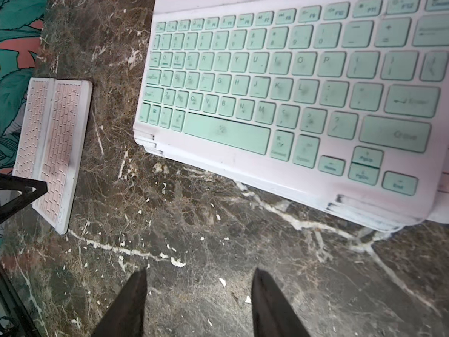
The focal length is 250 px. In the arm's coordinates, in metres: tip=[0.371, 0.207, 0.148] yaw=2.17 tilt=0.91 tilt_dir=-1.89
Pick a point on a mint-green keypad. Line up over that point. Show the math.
Mint-green keypad: pixel (342, 122)
Where the gripper would land: (303, 239)
Error right in the image ≈ 0.042 m
Error up in the image ≈ 0.070 m
Image right, in the arm's axes = (cos(yaw), sin(yaw)) = (cos(2.17), sin(2.17)) = (-0.564, 0.826)
Image up, in the arm's axes = (-sin(yaw), cos(yaw)) = (-0.826, -0.564)
Move = error right × image right + error up × image up = 0.042 × (-0.564, 0.826) + 0.070 × (-0.826, -0.564) = (-0.082, -0.005) m
Goal = tip + move = (0.371, 0.207) + (-0.082, -0.005) = (0.289, 0.202) m
Distance to move = √((-0.082)² + (-0.005)²) = 0.082 m
Lined up to begin with (within 0.02 m)? 0.082 ≥ 0.02, so no
